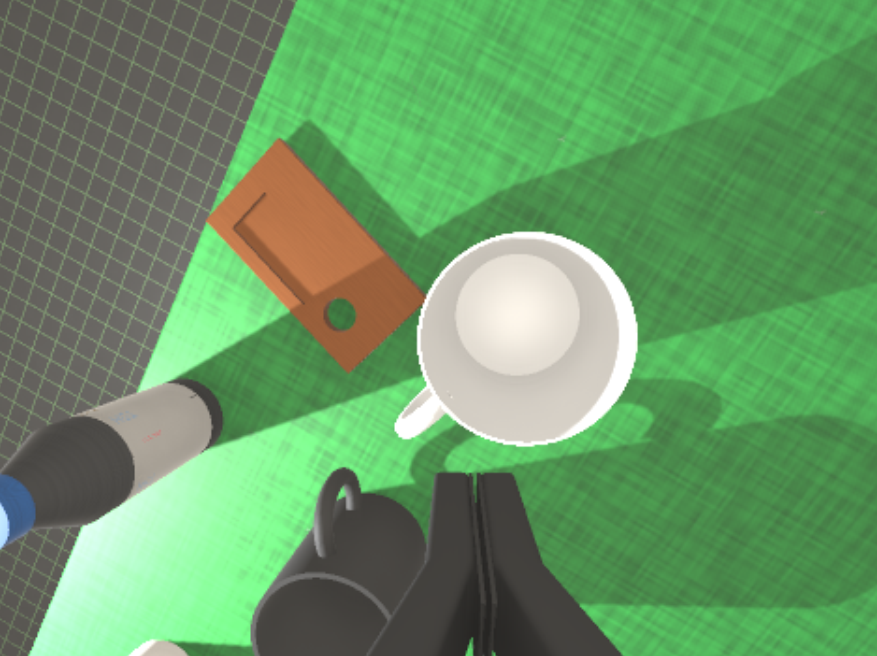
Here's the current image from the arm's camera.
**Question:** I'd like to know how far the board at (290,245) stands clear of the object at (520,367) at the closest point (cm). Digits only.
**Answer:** 1.5

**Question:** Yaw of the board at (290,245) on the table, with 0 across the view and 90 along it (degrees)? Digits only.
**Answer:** 47

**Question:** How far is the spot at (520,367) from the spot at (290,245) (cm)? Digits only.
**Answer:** 15.9

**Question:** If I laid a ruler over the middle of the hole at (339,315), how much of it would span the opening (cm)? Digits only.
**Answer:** 2.1

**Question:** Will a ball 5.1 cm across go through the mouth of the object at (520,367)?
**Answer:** yep

